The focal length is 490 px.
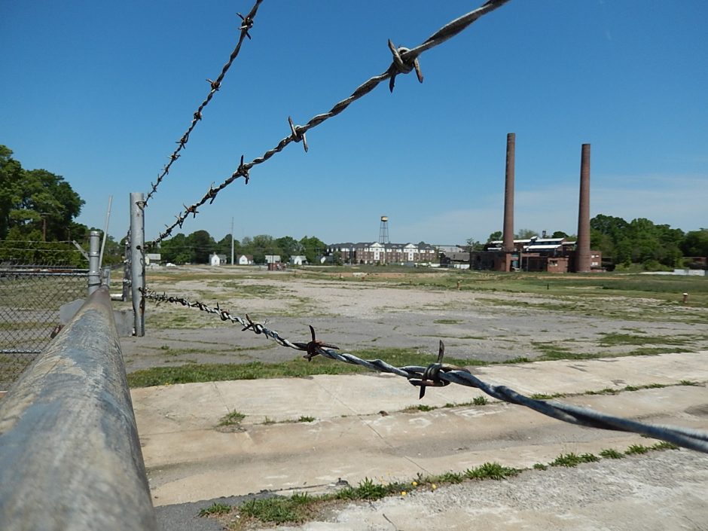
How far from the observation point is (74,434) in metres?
0.70

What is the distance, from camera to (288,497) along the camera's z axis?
369cm

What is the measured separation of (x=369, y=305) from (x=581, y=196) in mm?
64104

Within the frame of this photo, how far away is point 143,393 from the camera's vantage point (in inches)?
249

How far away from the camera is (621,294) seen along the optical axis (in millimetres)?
37094

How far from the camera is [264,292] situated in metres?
33.1

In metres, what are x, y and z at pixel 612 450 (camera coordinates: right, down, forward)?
(2.54, 1.82, 4.84)

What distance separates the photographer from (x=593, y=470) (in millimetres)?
4379

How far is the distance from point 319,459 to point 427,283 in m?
48.2

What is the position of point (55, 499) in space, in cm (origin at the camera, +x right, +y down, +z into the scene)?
(-34, 27, 56)

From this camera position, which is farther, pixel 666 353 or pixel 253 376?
pixel 666 353

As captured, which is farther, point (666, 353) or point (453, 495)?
point (666, 353)

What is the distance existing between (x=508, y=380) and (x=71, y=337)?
23.4 ft

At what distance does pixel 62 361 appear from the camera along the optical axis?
1033 millimetres

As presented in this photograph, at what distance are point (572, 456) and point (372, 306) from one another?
64.4 ft

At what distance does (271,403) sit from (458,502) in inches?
114

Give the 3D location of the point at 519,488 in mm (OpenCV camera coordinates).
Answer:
(1330, 1793, 3961)

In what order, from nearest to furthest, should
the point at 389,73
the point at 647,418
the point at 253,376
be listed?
1. the point at 389,73
2. the point at 647,418
3. the point at 253,376

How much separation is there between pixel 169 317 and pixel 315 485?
15.3 meters

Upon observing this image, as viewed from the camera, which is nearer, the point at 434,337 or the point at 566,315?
the point at 434,337

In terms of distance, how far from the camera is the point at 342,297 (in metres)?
29.6

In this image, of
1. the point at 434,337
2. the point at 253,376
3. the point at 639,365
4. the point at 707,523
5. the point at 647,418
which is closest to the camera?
the point at 707,523

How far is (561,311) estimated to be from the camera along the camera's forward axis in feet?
76.3
